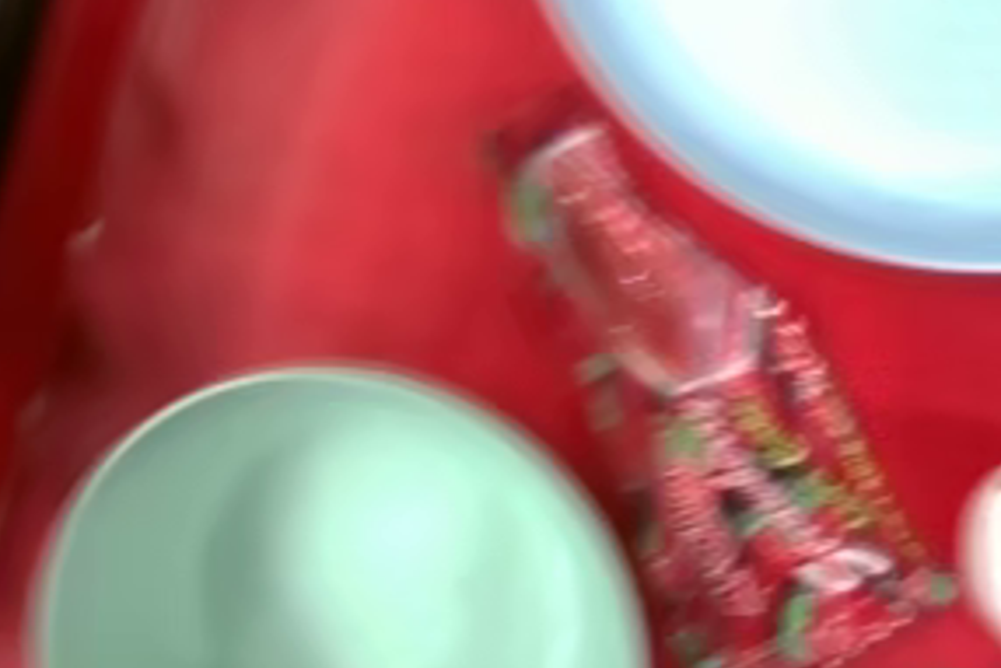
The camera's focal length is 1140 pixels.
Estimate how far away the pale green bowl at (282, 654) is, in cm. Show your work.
Real size ≈ 12.9 cm
Edges: (33, 654), (645, 654)
Size in pixels = 645 − 33 = 612 px
Depth = focal length × real size ÷ size in pixels = 1140 × 12.9 ÷ 612 = 24.0 cm
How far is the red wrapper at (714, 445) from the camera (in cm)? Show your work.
Real size ≈ 13.1 cm
Edges: (539, 140), (839, 662)
Size in pixels = √((839 − 539)² + (662 − 140)²) = 602 px
Depth = focal length × real size ÷ size in pixels = 1140 × 13.1 ÷ 602 = 24.8 cm
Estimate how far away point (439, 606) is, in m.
0.257
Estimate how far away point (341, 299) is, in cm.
25.9
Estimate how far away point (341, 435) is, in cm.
25.7
